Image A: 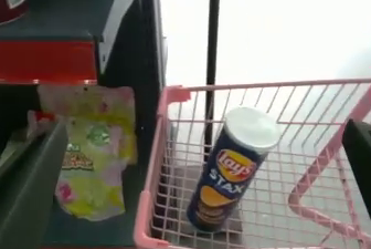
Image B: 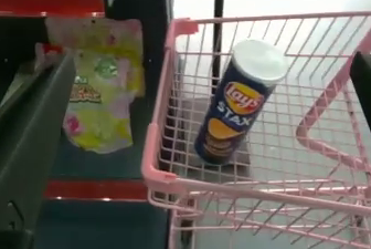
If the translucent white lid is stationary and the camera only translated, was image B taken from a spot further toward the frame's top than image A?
no
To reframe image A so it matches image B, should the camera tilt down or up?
down
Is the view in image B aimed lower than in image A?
yes
